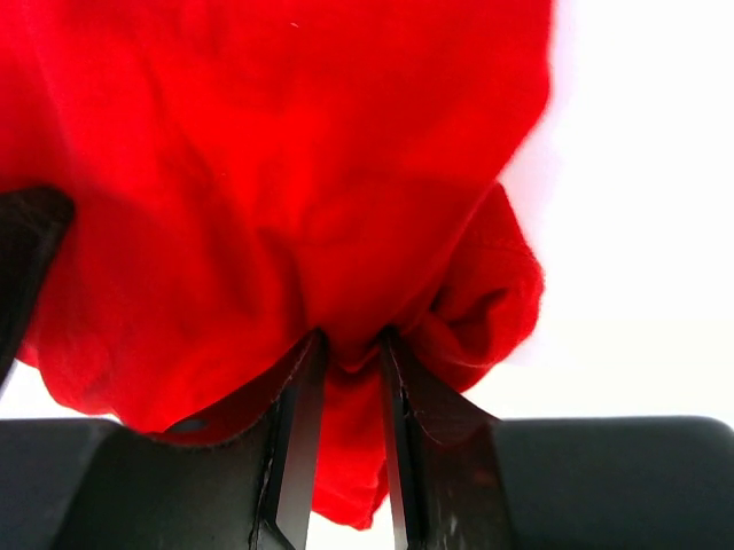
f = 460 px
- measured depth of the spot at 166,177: 140 millimetres
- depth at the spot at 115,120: 135 millimetres
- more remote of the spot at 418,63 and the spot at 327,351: the spot at 327,351
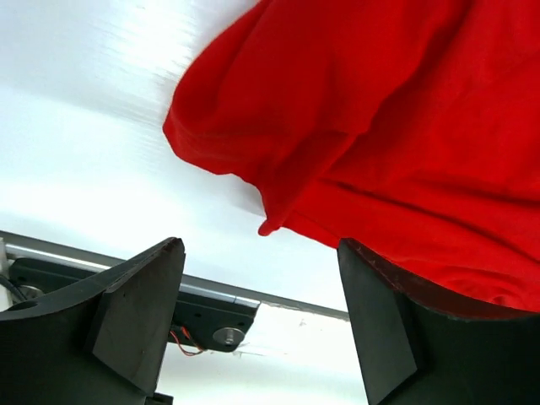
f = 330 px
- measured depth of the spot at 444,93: 153 millimetres
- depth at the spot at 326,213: 223 millimetres
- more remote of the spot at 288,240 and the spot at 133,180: the spot at 288,240
